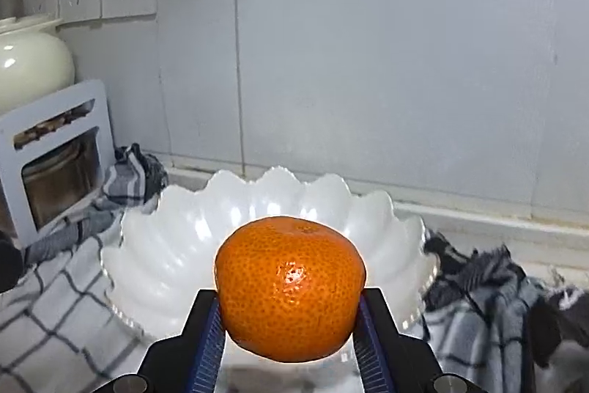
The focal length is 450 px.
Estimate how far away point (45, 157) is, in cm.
47.3
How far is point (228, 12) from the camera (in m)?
0.47
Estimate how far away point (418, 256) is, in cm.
37.2
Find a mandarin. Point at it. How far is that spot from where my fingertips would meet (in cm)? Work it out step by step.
Where the fingertips would meet: pixel (292, 303), depth ~ 12.9 cm
Mandarin: pixel (291, 286), depth ~ 10.5 cm
Ahead = object depth - fingertip depth = 10.5 - 12.9 = -2.4 cm
Right of the fingertips ~ -0.1 cm
Down from the fingertips ~ -1.1 cm
Total distance = sqrt(ahead**2 + right**2 + down**2) = sqrt((-2.4)**2 + (-0.1)**2 + (-1.1)**2) = 2.6 cm
